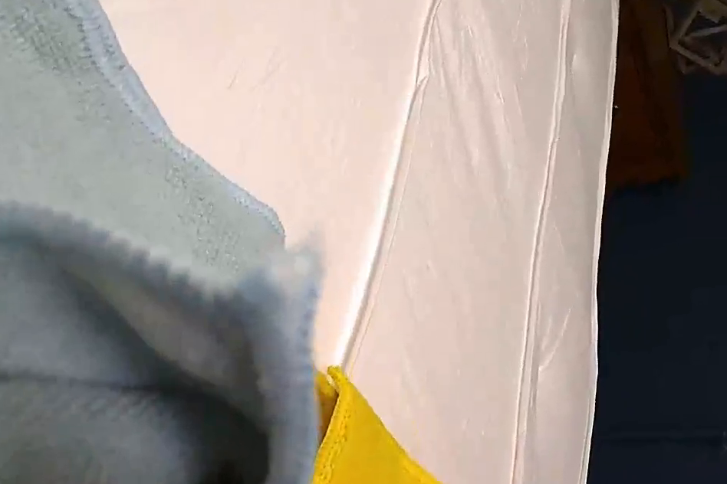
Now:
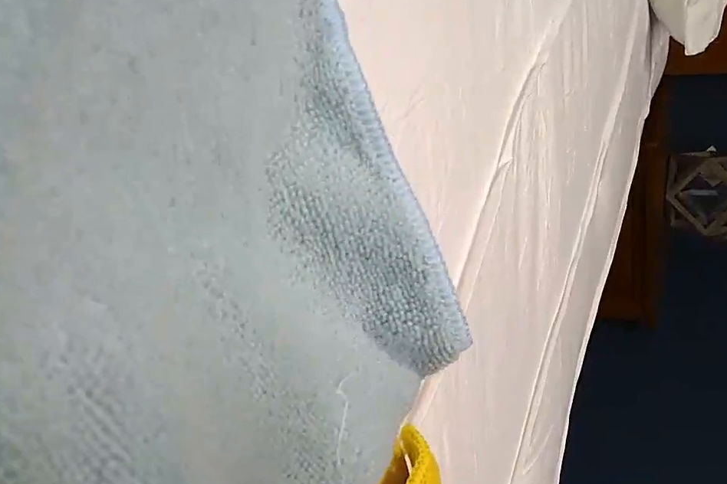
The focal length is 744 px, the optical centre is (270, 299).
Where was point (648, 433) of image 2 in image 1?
[704, 286]
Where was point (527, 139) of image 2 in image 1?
[455, 46]
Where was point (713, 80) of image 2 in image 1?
out of view
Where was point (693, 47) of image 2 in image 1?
out of view
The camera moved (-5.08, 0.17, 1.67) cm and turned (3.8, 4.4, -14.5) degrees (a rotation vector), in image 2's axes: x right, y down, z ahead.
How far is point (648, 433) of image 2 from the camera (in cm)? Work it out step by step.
Same point in image 1: (704, 286)
Lens distortion: too large to triangulate
Estimated depth ~ 161.8 cm
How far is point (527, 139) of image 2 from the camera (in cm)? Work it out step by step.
Same point in image 1: (455, 46)
Lens distortion: small
Without the rotation = (455, 46) rotated by (-3.8, -4.4, 14.5) degrees = (442, 148)
Shift in x = 442 - 527 = -85 px
Pixels from centre = 442 - 270 = 172 px
Depth = (focal length * move right - pixels from centre * move ahead) / shift = (744 * (-5.08) - 172 * 1.67) / (-85) = (-3779.52 - 287.24) / (-85) = -4066.76 / (-85) = 47.8 cm
